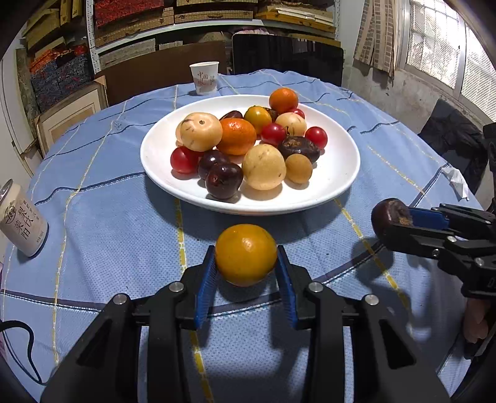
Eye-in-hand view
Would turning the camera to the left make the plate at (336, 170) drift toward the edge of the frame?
yes
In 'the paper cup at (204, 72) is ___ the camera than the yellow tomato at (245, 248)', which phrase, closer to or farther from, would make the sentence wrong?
closer to
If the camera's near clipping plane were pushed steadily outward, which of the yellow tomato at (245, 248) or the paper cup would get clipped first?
the yellow tomato
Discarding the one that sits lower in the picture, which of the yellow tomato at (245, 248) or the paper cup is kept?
the paper cup
